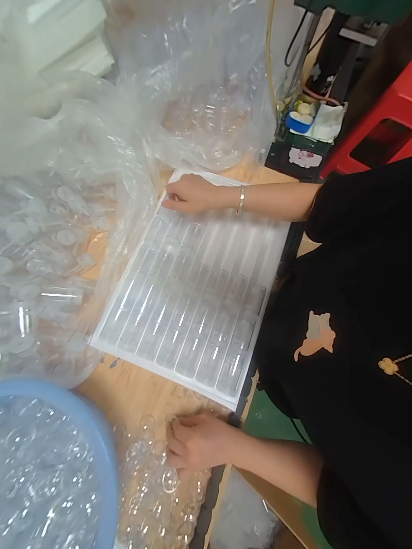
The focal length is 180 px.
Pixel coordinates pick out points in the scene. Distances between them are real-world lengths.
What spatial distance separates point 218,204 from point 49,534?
56.4cm

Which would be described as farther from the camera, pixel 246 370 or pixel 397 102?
pixel 397 102

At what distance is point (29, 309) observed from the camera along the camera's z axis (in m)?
0.349

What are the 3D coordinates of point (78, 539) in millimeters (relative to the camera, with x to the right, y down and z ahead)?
(-170, 353, 241)

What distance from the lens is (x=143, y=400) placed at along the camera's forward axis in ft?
1.237

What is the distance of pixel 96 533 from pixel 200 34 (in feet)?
3.440

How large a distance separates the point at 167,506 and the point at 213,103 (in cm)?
97.1

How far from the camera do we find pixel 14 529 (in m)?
0.253

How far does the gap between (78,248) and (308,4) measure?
2.258 feet

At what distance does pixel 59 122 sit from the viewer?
324mm

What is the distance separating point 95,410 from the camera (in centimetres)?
33.5

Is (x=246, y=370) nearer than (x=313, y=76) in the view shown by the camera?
Yes

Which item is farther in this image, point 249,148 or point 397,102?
point 397,102

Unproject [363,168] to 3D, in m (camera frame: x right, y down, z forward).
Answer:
(0.979, -0.662, 1.124)

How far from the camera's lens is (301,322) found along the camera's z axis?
36.0 centimetres

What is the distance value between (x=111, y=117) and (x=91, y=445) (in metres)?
0.593

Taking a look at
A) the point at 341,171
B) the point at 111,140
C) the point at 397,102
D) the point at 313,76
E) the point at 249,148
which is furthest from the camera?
the point at 341,171

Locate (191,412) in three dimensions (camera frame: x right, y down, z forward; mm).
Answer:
(-30, 280, 368)

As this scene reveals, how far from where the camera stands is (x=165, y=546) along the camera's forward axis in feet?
1.037

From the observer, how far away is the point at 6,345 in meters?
0.321

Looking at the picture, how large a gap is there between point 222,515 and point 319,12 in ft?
4.797

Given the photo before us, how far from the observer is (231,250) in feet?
1.391

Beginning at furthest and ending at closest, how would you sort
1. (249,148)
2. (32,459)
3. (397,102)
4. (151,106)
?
(397,102), (249,148), (151,106), (32,459)
